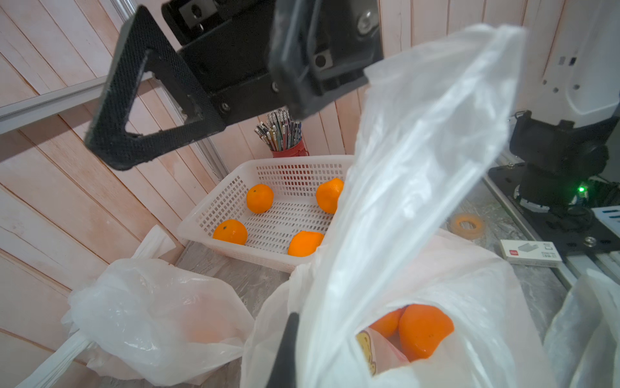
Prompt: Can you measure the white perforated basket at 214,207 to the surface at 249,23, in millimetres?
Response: about 462mm

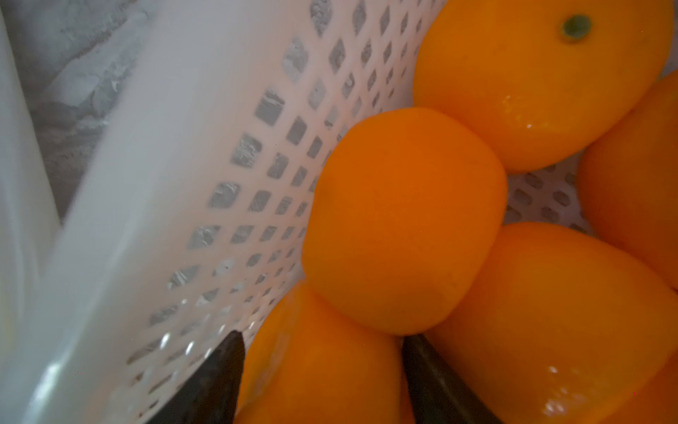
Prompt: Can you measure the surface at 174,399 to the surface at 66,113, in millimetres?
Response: about 197mm

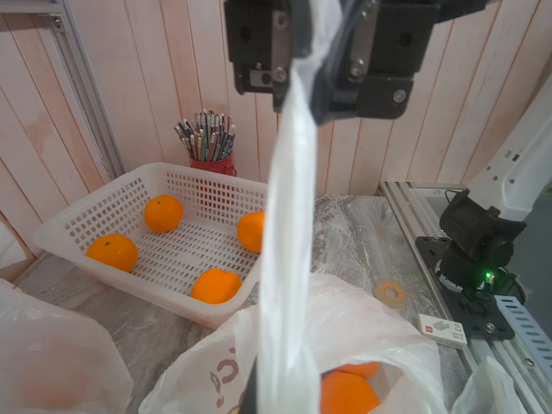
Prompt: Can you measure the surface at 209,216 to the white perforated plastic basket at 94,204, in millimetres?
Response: about 207mm

